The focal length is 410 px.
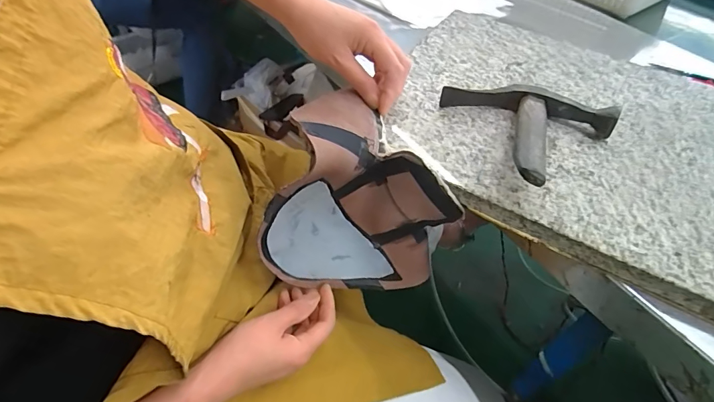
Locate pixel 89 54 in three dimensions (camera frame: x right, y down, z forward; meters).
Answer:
(-0.130, -0.071, 0.197)

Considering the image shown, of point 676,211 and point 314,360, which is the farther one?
point 314,360

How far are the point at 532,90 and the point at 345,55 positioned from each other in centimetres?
18.2

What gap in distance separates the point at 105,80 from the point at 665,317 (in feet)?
1.225

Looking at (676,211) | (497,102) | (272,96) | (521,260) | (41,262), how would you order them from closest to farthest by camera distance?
(41,262) < (676,211) < (497,102) < (521,260) < (272,96)

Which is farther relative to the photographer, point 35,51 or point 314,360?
point 314,360

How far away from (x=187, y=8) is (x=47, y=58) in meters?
1.309

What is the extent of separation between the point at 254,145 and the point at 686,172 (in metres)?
0.482

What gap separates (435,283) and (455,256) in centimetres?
9.5

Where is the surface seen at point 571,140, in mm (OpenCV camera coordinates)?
(196, -55, 369)

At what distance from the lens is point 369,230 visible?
38.5 centimetres

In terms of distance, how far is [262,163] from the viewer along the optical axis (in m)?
0.551

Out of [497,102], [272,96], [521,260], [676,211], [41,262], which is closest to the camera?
[41,262]

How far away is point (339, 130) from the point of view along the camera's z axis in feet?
1.056

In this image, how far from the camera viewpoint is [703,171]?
1.142ft

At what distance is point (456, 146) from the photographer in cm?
35.5

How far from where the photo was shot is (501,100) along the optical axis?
38.7cm

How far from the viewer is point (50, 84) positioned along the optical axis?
17.6 cm

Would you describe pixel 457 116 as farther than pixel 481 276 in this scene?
No

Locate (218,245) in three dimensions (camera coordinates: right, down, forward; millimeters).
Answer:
(-107, 34, 313)

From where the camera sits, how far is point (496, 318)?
1085 millimetres

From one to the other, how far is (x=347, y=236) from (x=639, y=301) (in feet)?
0.778

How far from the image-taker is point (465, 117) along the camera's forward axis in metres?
0.383
